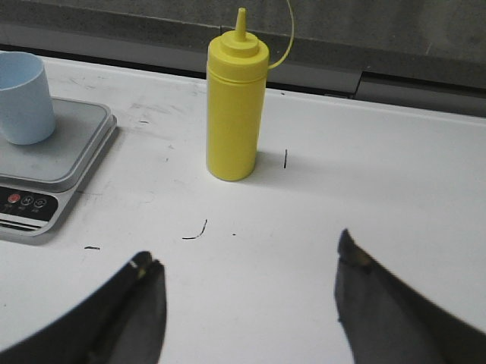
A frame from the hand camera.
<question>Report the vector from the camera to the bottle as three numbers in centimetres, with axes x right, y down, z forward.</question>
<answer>(-0.2, -10.9, 35.2)</answer>
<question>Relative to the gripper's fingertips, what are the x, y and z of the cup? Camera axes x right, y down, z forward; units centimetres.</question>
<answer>(-23.5, -8.8, 29.5)</answer>
